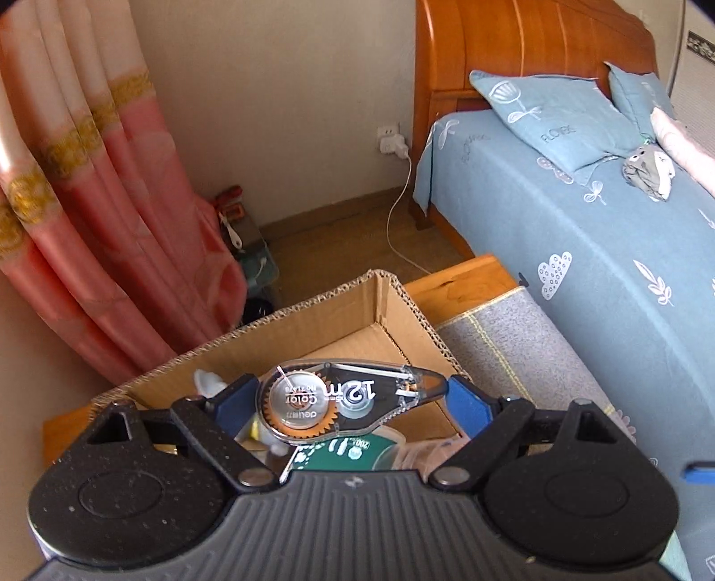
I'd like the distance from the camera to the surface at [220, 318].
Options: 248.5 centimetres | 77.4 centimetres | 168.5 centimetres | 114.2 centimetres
77.4 centimetres
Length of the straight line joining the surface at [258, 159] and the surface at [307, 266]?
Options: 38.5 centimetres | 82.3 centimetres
38.5 centimetres
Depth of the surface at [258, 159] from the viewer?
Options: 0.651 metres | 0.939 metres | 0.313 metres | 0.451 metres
0.939 metres
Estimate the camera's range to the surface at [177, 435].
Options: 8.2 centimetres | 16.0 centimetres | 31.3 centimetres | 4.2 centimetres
8.2 centimetres
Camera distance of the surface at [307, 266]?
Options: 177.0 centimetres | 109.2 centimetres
109.2 centimetres
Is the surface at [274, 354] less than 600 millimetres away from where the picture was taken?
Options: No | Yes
Yes
